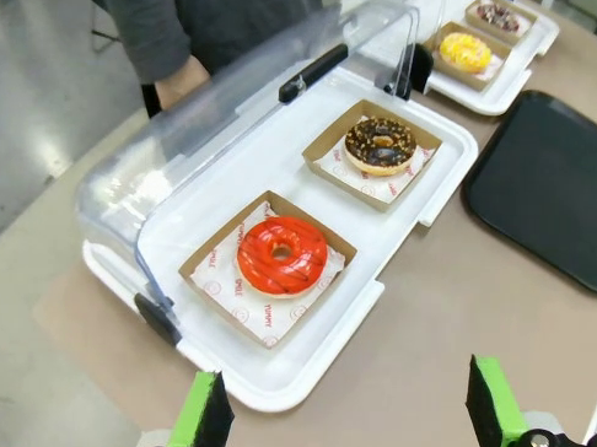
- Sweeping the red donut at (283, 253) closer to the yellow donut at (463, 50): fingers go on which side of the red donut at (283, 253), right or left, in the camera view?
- left
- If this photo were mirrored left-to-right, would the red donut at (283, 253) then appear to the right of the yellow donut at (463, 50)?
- yes
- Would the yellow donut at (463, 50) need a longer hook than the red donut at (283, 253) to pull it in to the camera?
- yes
